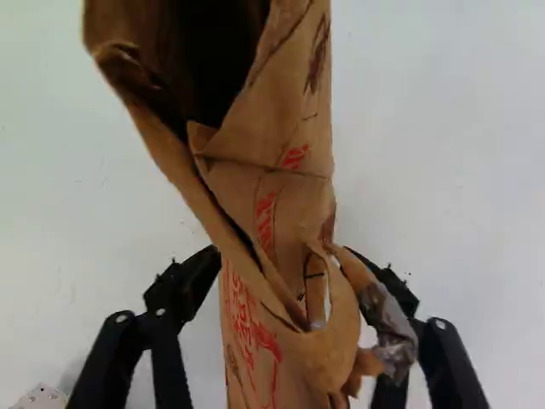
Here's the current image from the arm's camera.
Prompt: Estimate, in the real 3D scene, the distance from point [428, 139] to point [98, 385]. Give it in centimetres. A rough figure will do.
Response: 52 centimetres.

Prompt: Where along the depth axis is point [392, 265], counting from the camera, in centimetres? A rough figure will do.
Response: 41 centimetres.

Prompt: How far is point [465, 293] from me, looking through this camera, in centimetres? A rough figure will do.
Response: 43 centimetres.

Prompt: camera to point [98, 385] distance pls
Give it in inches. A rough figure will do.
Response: 4 inches.

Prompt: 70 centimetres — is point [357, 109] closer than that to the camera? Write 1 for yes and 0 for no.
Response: 1

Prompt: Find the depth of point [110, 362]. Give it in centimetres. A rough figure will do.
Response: 10 centimetres.

